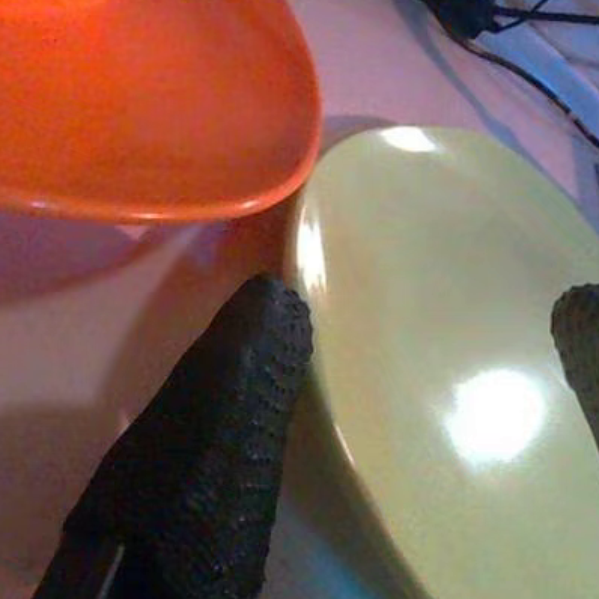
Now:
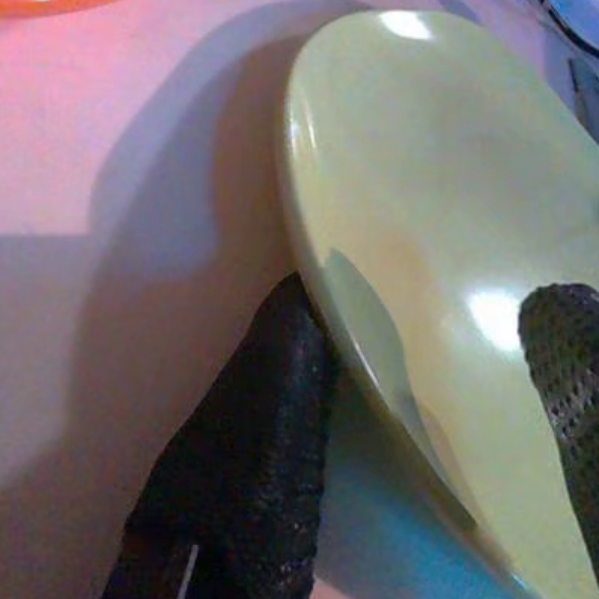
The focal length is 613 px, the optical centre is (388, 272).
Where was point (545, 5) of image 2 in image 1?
[570, 116]
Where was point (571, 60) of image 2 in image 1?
[597, 165]
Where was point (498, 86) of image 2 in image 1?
[542, 201]
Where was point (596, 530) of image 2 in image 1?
on the gripper
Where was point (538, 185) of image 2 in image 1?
hidden
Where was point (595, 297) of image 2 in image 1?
on the gripper
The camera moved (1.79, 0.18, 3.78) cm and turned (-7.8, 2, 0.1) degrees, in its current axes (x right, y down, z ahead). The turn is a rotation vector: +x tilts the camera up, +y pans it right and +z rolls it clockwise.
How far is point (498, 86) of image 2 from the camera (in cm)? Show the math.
In image 1: (542, 201)
Lens distortion: small
Corrected for the turn = (542, 201) rotated by (7.8, -2, -0.1) degrees = (523, 115)
Shift in y = 115 - 86 = 29 px
Pixels from centre = 115 - 272 = -157 px
Depth = (focal length × move down - pixels from centre × move ahead) / shift = (613 × 0.18 - (-157) × 3.78) / 29 = (110.34 - (-593.46)) / 29 = 703.8 / 29 = 24.3 cm
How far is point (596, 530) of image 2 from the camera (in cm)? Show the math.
In image 1: it moves with the camera, so can't triangulate
Depth by eye ≈ 7.7 cm
